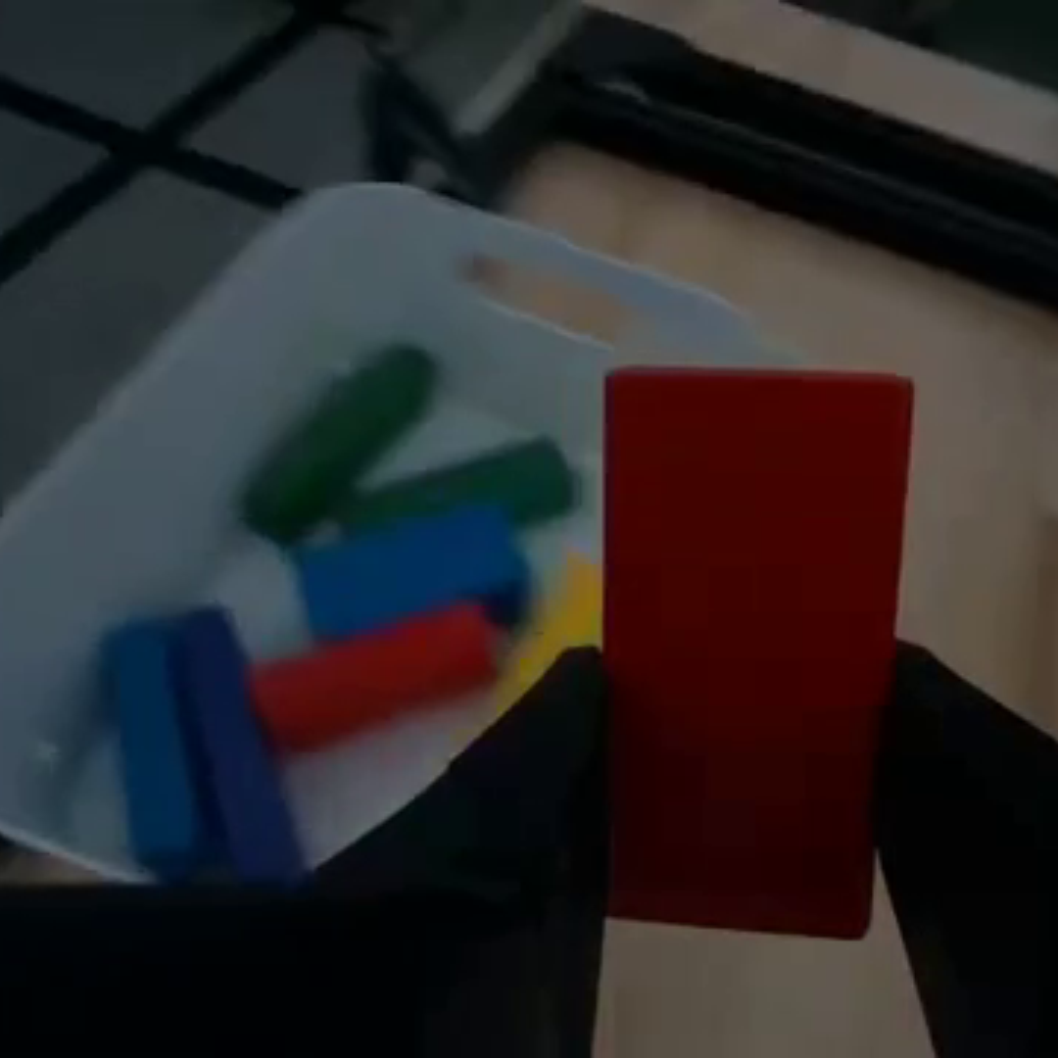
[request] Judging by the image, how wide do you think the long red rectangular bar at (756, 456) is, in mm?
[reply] 28 millimetres.
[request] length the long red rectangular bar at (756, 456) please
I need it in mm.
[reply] 58 millimetres.
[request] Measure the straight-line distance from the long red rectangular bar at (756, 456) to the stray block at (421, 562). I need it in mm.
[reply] 194 millimetres.
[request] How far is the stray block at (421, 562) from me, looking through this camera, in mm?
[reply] 268 millimetres.
